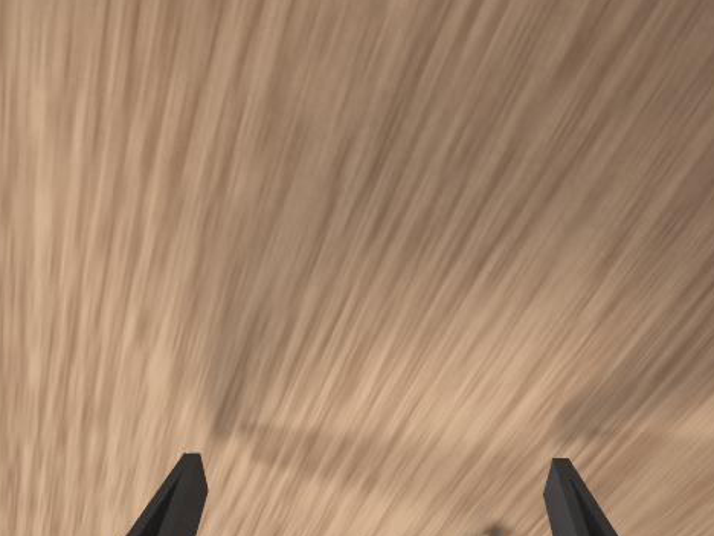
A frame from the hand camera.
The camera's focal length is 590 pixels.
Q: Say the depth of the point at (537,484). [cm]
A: 16.2 centimeters
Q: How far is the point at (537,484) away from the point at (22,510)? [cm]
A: 14.8 centimeters
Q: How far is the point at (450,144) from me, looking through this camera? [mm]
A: 108 millimeters
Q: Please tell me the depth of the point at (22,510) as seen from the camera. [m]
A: 0.177 meters
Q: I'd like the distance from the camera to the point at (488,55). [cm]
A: 9.9 centimeters
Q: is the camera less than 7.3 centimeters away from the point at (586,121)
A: No
